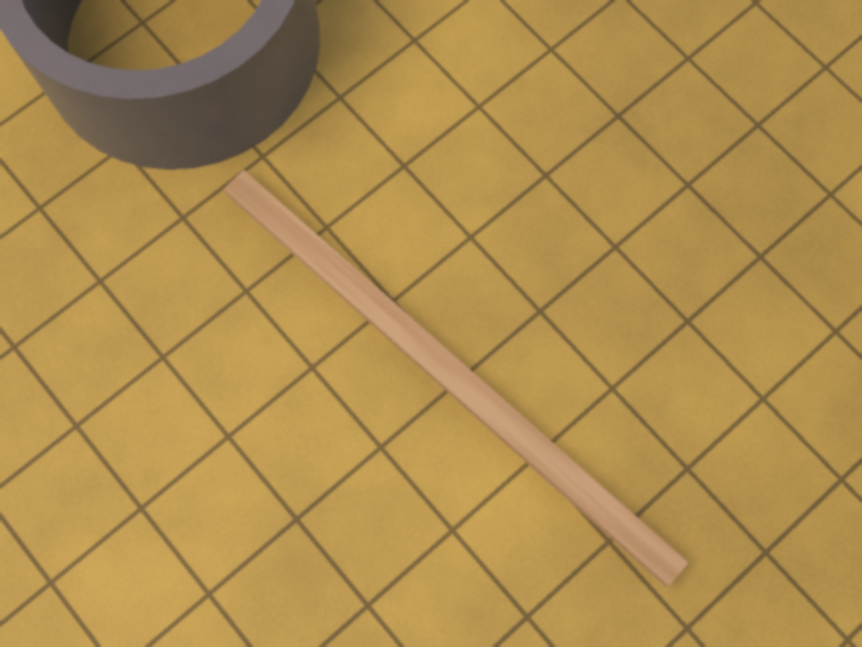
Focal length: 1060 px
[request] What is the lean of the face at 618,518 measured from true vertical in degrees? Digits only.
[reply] 90
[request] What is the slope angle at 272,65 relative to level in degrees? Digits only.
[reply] 90
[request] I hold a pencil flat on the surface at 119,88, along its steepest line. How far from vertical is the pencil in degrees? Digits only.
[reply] 90
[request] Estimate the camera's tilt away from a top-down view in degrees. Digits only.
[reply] 16
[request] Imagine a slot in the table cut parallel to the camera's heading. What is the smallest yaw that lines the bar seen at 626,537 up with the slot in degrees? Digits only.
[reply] 49
